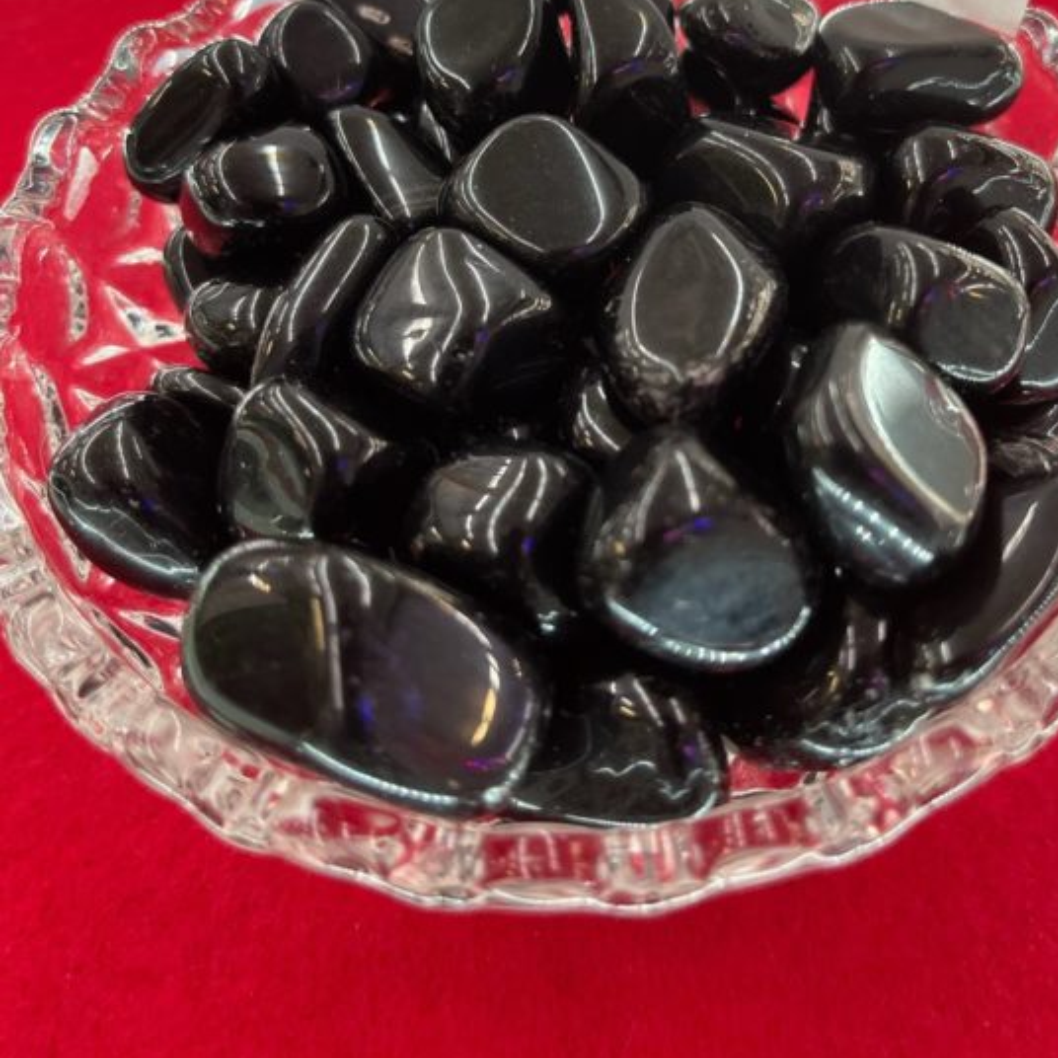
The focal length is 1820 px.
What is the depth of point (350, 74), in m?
0.212
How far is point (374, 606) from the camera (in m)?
0.161
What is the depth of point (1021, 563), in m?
0.168
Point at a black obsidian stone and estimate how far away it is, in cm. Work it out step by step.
Location: (364, 676)
Edge pixels: (194, 601), (533, 751)
Span in the image = sqrt((533 - 194)**2 + (751 - 601)**2) = 371 px
True span ~ 3.3 cm
Depth = focal length * true span / span in the image = 1820 * 3.3 / 371 = 16.2 cm
